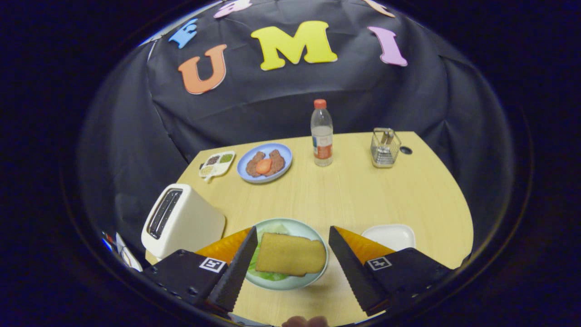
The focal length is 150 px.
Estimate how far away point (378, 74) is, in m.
0.47
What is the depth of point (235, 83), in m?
0.57
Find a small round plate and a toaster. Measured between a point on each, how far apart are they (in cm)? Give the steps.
Small round plate: at (269, 146), depth ≈ 59.0 cm
Toaster: at (184, 225), depth ≈ 20.2 cm
Gap in the image plane ≈ 25.4 cm
Depth gap = 59.0 - 20.2 = 38.8 cm
Straight-line distance = sqrt(gap in the image plane^2 + depth gap^2) = sqrt(25.4^2 + 38.8^2) = 46.4 cm
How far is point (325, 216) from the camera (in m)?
0.33
